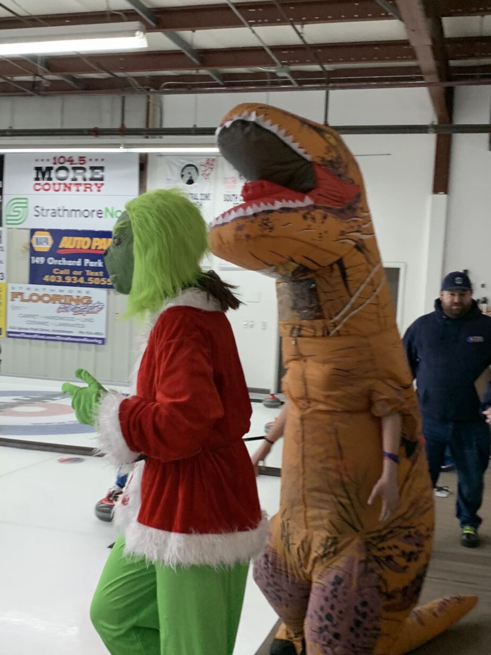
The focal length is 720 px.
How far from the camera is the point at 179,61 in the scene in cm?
887

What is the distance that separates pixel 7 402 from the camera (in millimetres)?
9163

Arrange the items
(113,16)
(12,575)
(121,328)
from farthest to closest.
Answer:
1. (121,328)
2. (113,16)
3. (12,575)

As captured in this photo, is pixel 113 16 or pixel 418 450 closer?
pixel 418 450

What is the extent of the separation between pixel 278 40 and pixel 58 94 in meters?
3.64

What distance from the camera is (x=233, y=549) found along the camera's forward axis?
1608mm

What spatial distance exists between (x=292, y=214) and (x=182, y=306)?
1.77 feet

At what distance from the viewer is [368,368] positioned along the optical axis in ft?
7.16

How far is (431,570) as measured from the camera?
3632 mm

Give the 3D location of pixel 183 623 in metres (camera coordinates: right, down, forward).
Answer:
(-0.14, 0.65, 1.56)

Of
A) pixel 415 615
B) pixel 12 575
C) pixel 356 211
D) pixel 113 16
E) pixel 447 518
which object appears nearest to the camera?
pixel 356 211

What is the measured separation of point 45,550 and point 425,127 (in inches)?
275

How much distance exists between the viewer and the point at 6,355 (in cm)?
1160

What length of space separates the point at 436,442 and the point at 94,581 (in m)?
2.00

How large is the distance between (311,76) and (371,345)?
778 centimetres

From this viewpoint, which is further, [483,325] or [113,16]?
[113,16]

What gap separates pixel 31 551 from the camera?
13.0 feet

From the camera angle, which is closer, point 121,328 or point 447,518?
point 447,518

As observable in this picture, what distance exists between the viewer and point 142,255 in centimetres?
170

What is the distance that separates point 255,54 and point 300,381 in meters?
7.30

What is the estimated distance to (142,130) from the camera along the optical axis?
33.0 feet

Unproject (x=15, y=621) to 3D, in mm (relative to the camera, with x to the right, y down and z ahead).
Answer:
(-1007, 1285, 3114)

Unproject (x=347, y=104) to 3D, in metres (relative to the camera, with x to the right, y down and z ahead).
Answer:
(1.34, -2.90, 9.53)
